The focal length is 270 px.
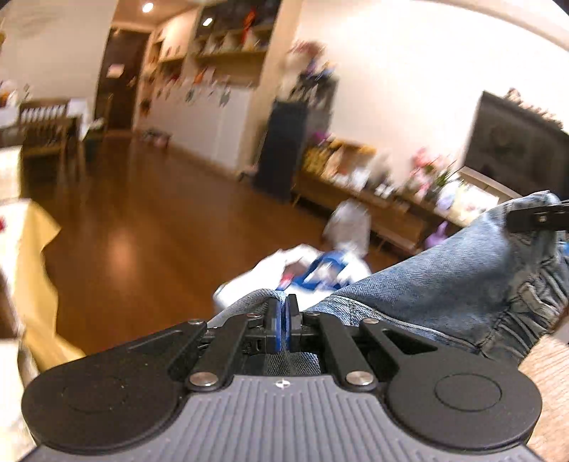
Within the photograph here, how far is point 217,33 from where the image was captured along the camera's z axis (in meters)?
2.840

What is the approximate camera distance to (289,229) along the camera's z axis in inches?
73.07

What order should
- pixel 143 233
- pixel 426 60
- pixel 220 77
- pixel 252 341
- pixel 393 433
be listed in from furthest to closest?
1. pixel 220 77
2. pixel 426 60
3. pixel 143 233
4. pixel 252 341
5. pixel 393 433

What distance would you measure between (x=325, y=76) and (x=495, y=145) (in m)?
1.624

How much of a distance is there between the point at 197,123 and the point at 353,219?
2.500m

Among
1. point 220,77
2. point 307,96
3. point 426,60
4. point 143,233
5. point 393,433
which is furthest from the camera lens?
point 220,77

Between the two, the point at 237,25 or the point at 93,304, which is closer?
the point at 93,304

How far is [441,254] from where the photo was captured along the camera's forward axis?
244mm

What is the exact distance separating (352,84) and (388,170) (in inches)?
33.88

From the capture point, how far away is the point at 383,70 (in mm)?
1854

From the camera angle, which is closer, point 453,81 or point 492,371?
point 492,371

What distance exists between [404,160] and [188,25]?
3.926 m

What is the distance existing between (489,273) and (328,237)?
1.652m

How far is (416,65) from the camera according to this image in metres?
1.658

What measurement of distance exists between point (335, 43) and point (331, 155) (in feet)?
3.910

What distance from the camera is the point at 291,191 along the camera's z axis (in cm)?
237.2

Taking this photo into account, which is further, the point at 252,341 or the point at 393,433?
the point at 252,341

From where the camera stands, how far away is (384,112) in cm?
195.0

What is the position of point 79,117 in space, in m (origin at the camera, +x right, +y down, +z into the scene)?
(-1.720, -1.015, 1.610)

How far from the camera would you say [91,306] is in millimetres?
792

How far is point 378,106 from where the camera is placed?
1.972 metres

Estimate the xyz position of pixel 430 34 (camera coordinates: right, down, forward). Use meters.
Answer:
(1.230, -1.690, 1.483)

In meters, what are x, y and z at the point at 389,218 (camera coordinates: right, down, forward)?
(0.765, -0.137, 1.816)
